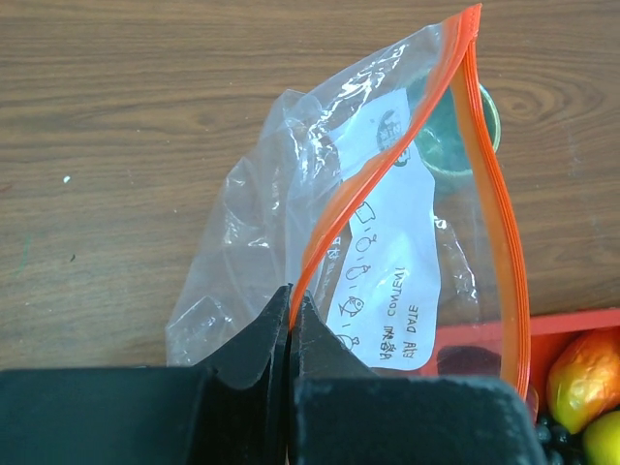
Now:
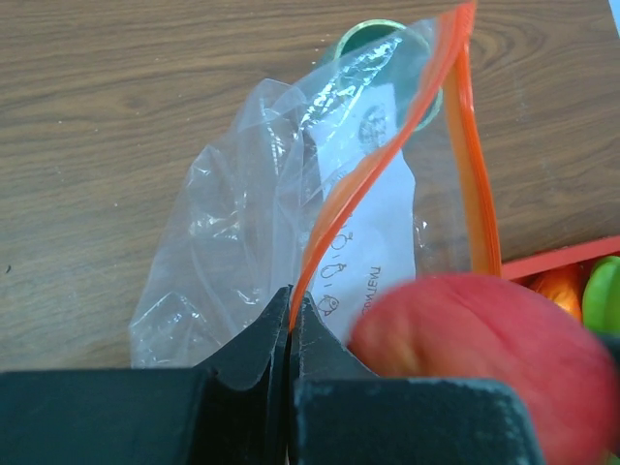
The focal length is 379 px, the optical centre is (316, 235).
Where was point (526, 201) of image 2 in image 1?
[572, 257]
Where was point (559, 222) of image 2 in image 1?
[605, 282]
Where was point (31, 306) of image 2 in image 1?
[86, 295]
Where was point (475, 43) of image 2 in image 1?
[531, 96]
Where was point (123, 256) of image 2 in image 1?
[175, 259]
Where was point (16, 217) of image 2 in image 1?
[87, 211]
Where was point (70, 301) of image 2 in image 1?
[121, 295]
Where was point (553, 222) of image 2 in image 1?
[599, 281]
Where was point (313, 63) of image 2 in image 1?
hidden
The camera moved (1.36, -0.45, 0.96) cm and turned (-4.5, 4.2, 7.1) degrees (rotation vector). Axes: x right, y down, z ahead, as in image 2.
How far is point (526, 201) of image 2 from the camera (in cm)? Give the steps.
Same point in image 1: (572, 257)
Lens distortion: small
Corrected for the turn = (572, 257) rotated by (4.5, -4.2, -7.1) degrees = (533, 198)
Disparity in x = 533 - 526 = 7 px, too small to triangulate
Depth ≈ 41.6 cm
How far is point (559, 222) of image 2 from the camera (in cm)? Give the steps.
Same point in image 1: (605, 282)
Lens distortion: small
Corrected for the turn = (605, 282) rotated by (4.5, -4.2, -7.1) degrees = (564, 218)
Disparity in x = 564 - 559 = 5 px, too small to triangulate
Depth ≈ 42.7 cm
